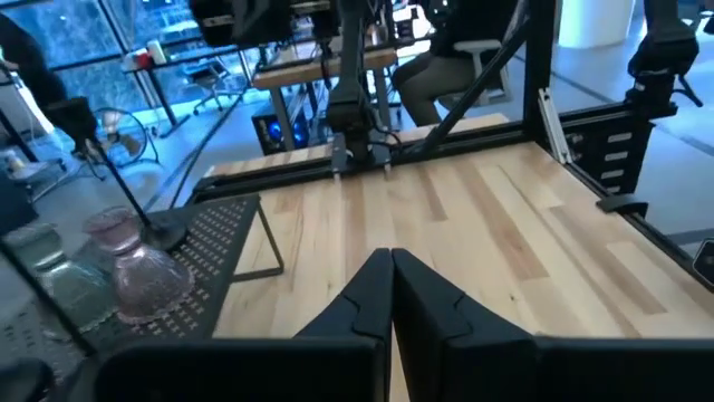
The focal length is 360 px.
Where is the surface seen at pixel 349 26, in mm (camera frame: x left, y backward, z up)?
(21, -758, 377)

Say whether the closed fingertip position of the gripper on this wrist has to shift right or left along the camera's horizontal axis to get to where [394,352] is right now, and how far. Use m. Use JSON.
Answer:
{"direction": "right", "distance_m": 0.029}

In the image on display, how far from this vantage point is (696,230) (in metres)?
1.689

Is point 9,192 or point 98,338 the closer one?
point 98,338

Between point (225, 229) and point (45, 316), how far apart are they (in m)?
0.182

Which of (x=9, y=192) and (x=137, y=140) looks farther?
(x=137, y=140)

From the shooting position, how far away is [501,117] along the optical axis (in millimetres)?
898

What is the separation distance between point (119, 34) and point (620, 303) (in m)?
5.034

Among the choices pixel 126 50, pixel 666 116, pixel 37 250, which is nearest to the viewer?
pixel 37 250

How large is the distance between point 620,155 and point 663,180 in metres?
1.722

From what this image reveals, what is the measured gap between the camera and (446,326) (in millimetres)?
62

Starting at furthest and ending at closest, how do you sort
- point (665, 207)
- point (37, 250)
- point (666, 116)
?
point (665, 207), point (666, 116), point (37, 250)

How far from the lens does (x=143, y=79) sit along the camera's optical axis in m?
4.262

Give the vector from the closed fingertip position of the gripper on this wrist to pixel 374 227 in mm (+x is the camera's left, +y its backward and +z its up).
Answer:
(-15, -515, -19)

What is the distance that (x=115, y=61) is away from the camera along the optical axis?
4106 mm

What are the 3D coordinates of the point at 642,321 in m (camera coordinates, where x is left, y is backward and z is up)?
(-0.305, -0.386, -0.125)

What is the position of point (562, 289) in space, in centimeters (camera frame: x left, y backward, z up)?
(-25.0, -44.1, -10.4)

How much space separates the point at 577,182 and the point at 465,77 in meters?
1.803

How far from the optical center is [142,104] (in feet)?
14.345

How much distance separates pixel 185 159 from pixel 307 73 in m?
2.112

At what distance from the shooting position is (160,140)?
14.056 feet

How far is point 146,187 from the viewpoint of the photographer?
10.388 feet

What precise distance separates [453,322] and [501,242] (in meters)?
0.506

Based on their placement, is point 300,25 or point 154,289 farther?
point 300,25

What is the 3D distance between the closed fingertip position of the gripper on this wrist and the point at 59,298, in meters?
0.343

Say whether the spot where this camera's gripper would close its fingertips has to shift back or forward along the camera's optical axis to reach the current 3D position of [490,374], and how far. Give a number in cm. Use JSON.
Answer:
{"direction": "back", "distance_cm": 6.6}

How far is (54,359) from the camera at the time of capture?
0.302 m
